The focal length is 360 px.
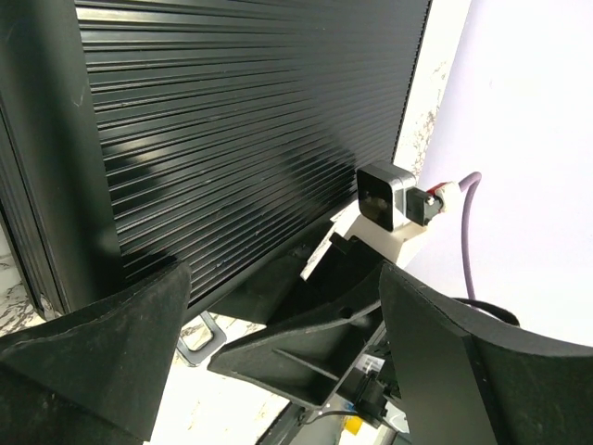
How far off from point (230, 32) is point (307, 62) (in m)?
0.055

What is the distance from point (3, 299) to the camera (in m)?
0.158

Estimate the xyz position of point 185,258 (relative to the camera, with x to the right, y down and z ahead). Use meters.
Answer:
(-0.048, 0.013, 0.153)

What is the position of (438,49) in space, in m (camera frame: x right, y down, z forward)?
(0.214, -0.272, 0.552)

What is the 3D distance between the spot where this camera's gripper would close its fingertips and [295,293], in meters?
0.139

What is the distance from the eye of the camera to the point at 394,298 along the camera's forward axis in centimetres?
12.5

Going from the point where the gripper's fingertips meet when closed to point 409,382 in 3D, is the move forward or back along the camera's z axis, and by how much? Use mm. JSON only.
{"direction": "back", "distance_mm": 40}

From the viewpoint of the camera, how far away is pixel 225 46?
0.426 feet

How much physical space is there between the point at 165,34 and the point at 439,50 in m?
0.562

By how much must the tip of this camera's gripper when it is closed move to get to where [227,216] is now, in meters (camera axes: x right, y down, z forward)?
(-0.026, -0.024, 0.018)

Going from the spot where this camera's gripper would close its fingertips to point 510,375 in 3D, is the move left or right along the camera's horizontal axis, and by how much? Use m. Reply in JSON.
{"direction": "right", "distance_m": 0.040}

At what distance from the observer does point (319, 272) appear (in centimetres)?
28.9

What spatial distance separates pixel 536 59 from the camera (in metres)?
0.599

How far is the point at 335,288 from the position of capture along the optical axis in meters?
0.262

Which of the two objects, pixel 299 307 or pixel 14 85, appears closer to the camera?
pixel 14 85

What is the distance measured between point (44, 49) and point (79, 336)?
6.8cm

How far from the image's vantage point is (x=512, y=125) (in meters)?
0.654

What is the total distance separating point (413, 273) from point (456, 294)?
10.7 cm

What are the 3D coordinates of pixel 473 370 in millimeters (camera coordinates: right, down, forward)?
(34, 28, 70)

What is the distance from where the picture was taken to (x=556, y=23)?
0.570 m

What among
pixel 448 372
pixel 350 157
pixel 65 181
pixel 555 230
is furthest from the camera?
pixel 555 230

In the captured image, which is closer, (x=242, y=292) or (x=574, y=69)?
(x=242, y=292)

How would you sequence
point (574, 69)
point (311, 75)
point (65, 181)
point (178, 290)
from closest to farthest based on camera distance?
point (65, 181), point (178, 290), point (311, 75), point (574, 69)

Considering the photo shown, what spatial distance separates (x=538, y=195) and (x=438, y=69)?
1.004ft

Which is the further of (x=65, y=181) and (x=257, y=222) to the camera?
(x=257, y=222)

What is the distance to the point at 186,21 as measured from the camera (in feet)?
0.370

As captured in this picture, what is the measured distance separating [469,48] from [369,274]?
604 millimetres
